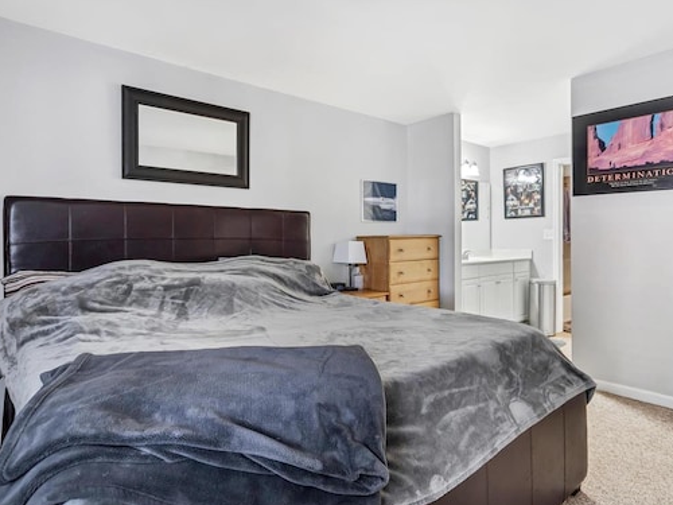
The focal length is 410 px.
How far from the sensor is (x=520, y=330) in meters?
1.74

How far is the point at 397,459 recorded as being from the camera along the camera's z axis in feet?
3.56

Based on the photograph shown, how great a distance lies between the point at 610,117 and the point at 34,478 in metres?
3.71

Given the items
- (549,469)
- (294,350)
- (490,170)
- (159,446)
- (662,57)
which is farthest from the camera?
(490,170)

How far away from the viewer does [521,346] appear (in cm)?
164

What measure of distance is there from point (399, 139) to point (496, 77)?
1332 mm

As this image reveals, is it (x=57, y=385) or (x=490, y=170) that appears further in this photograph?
(x=490, y=170)

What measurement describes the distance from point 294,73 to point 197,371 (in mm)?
2685

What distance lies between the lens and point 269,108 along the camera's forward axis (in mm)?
3404

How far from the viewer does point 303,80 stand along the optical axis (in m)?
3.22

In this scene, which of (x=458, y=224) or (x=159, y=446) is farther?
(x=458, y=224)

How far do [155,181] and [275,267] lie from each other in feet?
3.32

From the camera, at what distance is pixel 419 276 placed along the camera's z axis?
3.94 meters

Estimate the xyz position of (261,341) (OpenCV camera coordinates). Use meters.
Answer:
(-0.29, 0.35, 1.62)

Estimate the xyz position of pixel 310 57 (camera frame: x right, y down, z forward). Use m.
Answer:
(-0.18, -1.34, 2.83)

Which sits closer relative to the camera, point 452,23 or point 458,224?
point 452,23

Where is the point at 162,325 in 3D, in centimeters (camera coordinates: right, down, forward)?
(-79, 33, 186)

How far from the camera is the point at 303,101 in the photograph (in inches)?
142

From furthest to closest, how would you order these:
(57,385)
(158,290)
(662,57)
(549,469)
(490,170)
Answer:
(490,170)
(662,57)
(158,290)
(549,469)
(57,385)

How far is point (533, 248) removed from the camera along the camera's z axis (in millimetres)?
5172

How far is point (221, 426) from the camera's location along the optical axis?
2.57 ft

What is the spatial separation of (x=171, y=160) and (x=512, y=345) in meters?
2.46

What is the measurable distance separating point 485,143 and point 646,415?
3726 mm
